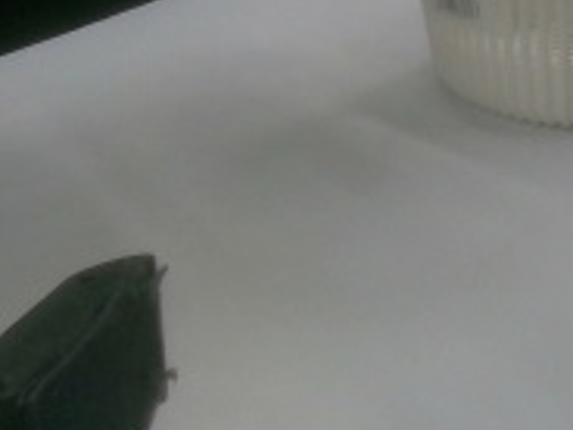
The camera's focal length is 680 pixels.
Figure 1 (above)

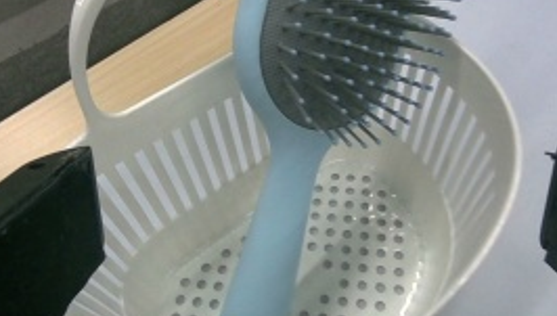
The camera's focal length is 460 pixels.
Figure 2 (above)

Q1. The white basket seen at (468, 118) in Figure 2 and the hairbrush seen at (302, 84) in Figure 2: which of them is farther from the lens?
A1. The white basket.

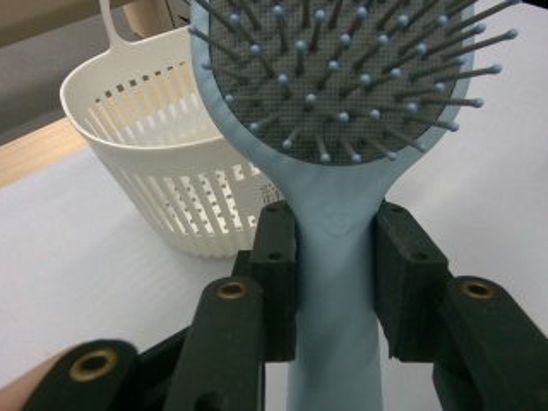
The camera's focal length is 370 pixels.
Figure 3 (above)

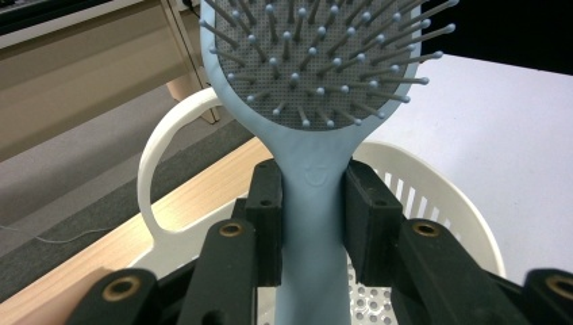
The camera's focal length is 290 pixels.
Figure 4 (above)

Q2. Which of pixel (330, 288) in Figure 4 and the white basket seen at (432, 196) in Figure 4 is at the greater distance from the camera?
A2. The white basket seen at (432, 196) in Figure 4.

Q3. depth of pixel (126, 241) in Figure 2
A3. 195 mm.

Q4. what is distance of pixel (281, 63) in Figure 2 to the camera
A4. 139 mm.

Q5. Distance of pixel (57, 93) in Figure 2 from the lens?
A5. 349 mm.

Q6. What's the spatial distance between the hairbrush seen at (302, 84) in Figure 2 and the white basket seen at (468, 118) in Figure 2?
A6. 68 mm.

